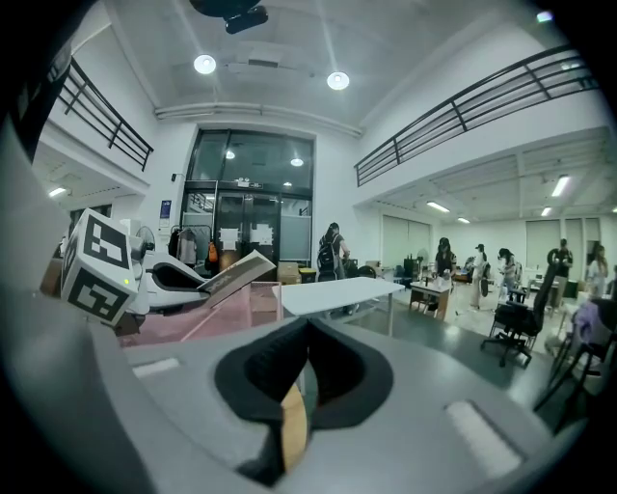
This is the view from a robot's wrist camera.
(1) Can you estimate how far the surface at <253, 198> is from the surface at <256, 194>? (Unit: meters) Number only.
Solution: 0.14
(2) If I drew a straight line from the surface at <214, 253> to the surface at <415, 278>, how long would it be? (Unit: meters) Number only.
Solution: 5.99
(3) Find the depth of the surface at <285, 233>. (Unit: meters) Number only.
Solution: 3.84
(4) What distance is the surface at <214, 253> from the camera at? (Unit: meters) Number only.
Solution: 2.88
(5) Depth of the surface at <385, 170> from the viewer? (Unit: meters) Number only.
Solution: 3.02
